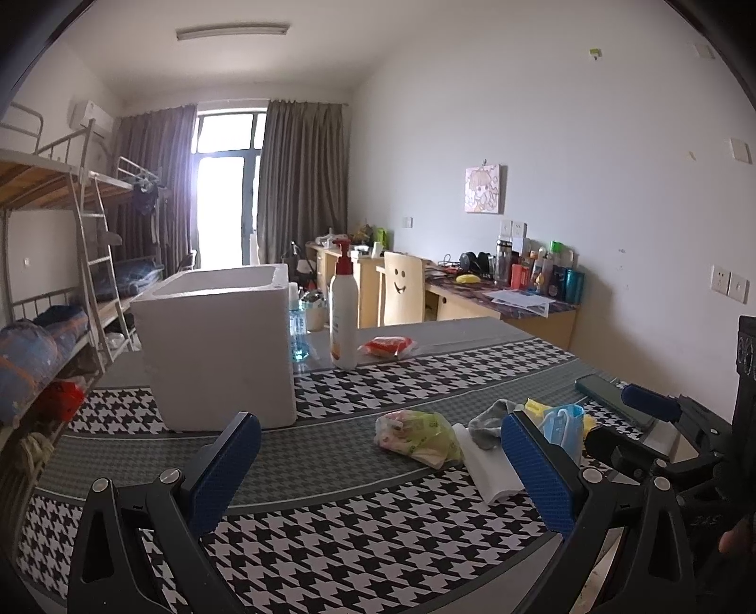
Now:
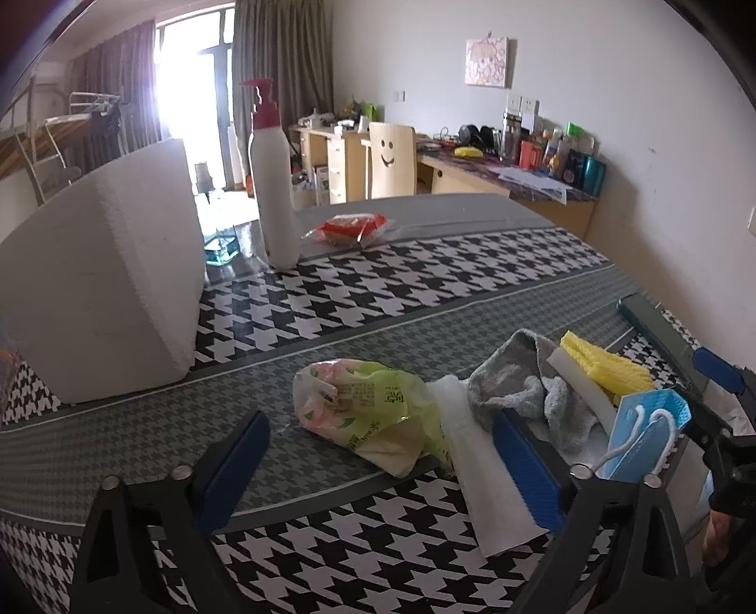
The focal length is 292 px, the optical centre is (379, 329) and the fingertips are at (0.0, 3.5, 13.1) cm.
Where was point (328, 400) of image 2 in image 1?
[397, 429]
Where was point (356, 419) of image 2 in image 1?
[412, 439]
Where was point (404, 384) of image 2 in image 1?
[438, 419]
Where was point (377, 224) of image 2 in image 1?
[407, 344]
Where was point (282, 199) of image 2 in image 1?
[352, 323]
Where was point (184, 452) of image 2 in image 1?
[301, 462]
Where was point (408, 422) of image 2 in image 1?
[441, 435]
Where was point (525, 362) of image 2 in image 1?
[502, 416]
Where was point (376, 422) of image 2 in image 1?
[424, 437]
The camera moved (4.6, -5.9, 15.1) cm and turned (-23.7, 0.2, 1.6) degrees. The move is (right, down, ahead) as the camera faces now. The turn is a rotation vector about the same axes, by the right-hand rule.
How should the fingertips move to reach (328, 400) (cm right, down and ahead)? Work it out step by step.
In image 1: (397, 429)
Lens distortion: small
Without the rotation = (397, 429) rotated by (23.7, -0.2, -1.6) degrees = (396, 304)
Parallax in y = 304 - 400 = -96 px
Pixels from centre = 304 - 329 = -25 px
Depth = (focal length * move down - pixels from centre * move ahead) / parallax = (292 * (-5.9) - (-25) * 15.1) / (-96) = (-1722.8 - (-377.5)) / (-96) = -1345.3 / (-96) = 14.0 cm
Right of the camera = (x - centre x) * depth / focal length = (328 - 379) * 14.0 / 292 = -2.4 cm
Down from the camera = (y - centre y) * depth / focal length = (400 - 329) * 14.0 / 292 = 3.4 cm
From the fingertips = (right, down, depth) - fingertips = (-2.4, 3.4, 14.0) - (0.0, 3.5, 13.1) = (-2.4, -0.1, 0.9) cm
Between the fingers? maybe
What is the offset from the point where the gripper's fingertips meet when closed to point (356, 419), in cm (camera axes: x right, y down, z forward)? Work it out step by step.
In image 1: (412, 439)
Lens distortion: too large to triangulate
Depth by eye ~ 14.3 cm
Right of the camera ~ -1.2 cm
Down from the camera ~ 4.6 cm
From the fingertips = (right, down, depth) - fingertips = (-1.2, 4.6, 14.3) - (0.0, 3.5, 13.1) = (-1.2, 1.1, 1.2) cm
Between the fingers? maybe
